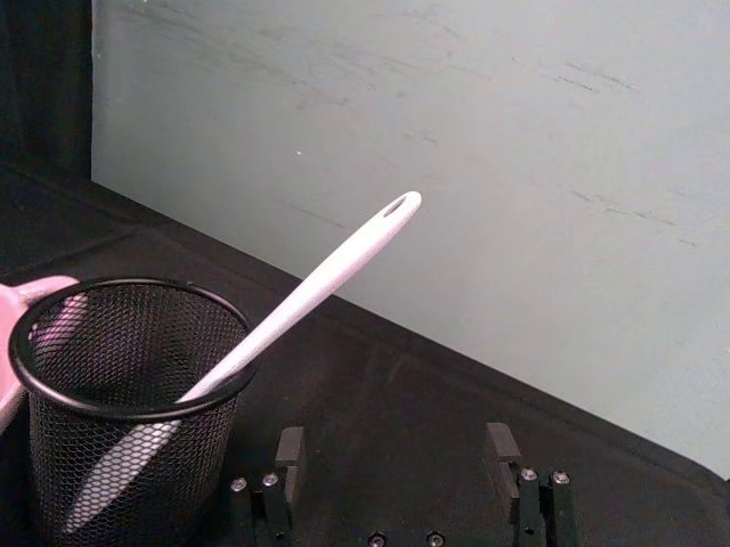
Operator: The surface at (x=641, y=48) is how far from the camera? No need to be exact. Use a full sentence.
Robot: The z-distance from the camera to the surface at (x=641, y=48) is 55 cm.
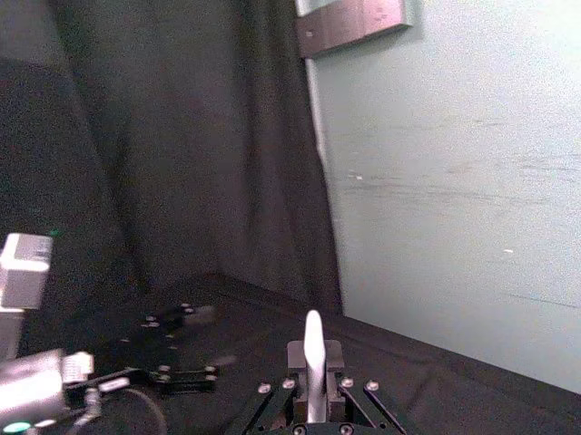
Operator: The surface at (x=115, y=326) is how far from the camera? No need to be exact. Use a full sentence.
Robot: The z-distance from the camera to the surface at (x=115, y=326) is 68 cm.
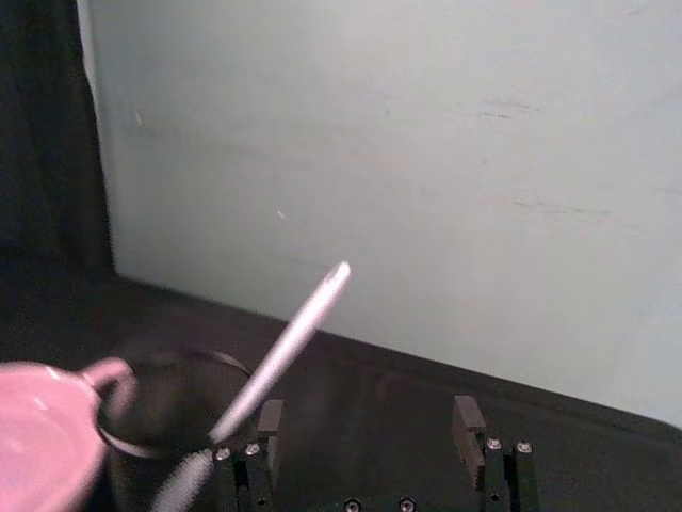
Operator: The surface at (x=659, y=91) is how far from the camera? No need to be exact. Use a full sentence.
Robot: The z-distance from the camera to the surface at (x=659, y=91) is 58 cm.
